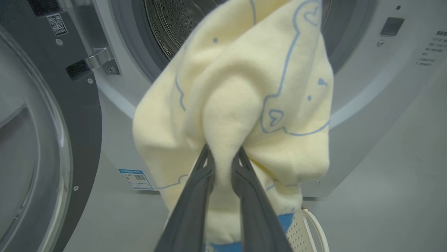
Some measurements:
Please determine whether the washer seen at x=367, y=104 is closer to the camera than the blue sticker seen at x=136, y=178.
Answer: Yes
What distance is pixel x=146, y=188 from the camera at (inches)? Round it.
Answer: Approx. 19 in
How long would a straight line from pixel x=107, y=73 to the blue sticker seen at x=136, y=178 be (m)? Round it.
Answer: Approx. 0.29 m
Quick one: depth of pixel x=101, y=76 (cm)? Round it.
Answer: Approx. 27 cm
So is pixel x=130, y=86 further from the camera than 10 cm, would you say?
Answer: Yes
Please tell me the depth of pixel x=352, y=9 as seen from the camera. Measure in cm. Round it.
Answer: Approx. 21 cm
